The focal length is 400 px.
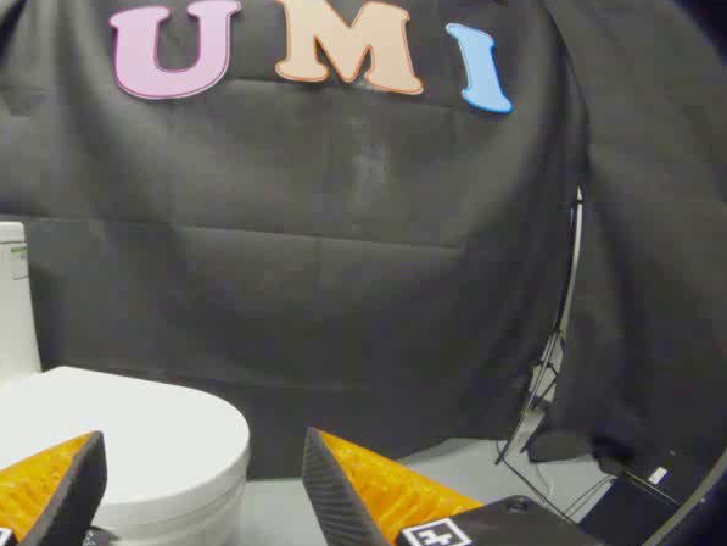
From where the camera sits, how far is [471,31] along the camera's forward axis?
2.768 ft

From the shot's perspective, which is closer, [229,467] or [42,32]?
[229,467]

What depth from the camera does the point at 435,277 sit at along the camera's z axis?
829mm

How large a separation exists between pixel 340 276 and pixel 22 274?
0.55 m

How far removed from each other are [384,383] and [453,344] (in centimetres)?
18.6

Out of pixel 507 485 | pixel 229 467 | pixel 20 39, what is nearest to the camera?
pixel 229 467

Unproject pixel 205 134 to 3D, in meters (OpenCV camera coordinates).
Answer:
(-0.279, -0.306, 0.671)

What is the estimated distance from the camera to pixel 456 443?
1.05m

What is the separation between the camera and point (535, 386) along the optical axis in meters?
1.03

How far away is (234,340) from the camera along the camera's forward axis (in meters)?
0.70

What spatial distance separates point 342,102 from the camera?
2.454 ft

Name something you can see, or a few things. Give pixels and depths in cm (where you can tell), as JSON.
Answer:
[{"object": "toilet lid", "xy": [134, 429]}, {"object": "black cloth wall", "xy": [280, 235], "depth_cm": 71.8}, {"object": "thin stand", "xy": [553, 344], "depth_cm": 102.5}]

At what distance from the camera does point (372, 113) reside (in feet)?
2.52

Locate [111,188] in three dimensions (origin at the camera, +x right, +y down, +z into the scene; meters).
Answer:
(-0.456, -0.192, 0.622)

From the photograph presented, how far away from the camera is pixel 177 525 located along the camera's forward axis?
26.2 cm

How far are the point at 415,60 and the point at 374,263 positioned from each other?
1.777ft

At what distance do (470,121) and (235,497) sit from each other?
0.92 metres

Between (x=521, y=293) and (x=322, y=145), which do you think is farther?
(x=521, y=293)
